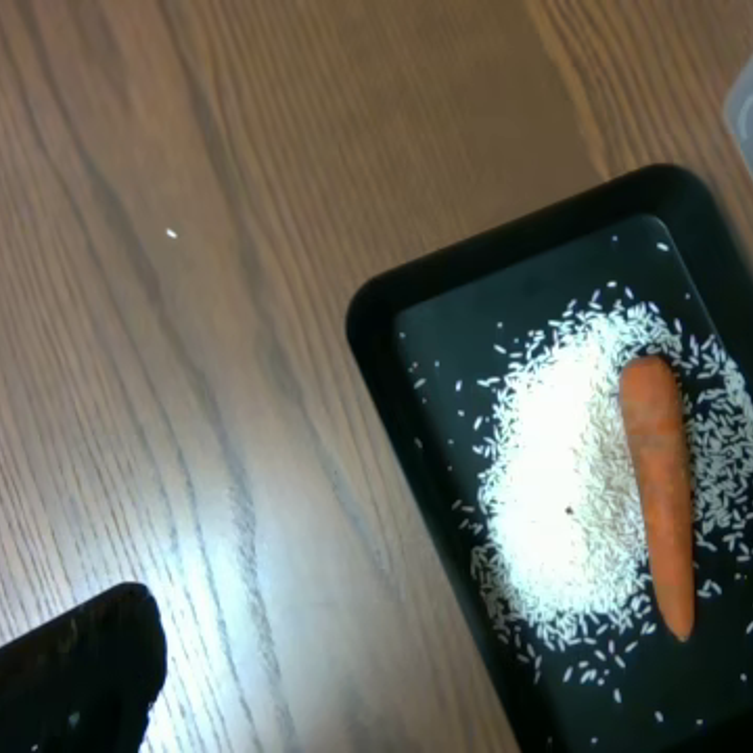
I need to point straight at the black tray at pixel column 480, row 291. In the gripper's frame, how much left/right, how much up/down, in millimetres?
Go 1 millimetre right and 43 millimetres down.
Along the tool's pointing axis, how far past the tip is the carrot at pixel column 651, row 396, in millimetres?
About 218 millimetres along the axis.
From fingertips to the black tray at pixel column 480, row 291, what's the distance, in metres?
The gap is 0.270 metres.
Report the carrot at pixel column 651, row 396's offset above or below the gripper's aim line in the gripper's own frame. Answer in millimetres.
It's 79 millimetres down.
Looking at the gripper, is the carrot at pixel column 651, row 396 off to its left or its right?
From what I can see, right.
